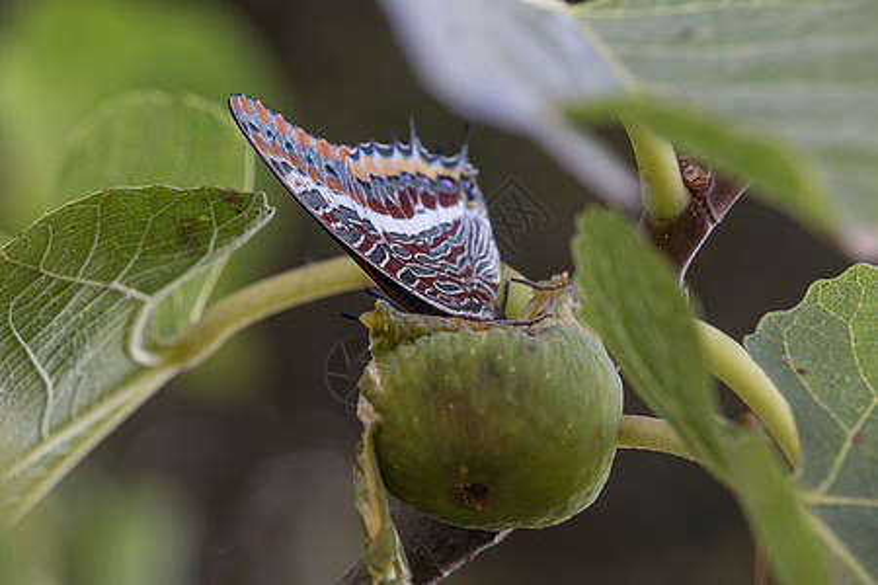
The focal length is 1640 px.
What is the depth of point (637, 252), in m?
0.191
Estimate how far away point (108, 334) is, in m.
0.275
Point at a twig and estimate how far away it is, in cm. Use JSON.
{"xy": [695, 213], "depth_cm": 24.9}
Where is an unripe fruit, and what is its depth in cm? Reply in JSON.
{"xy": [492, 414], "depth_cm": 22.4}
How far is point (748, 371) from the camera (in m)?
0.243
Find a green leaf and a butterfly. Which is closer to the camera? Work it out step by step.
Green leaf: at (646, 328), depth ≈ 19.6 cm
Butterfly: at (389, 211), depth ≈ 27.9 cm
Comparison: 19.6 < 27.9
Closer to the camera: green leaf
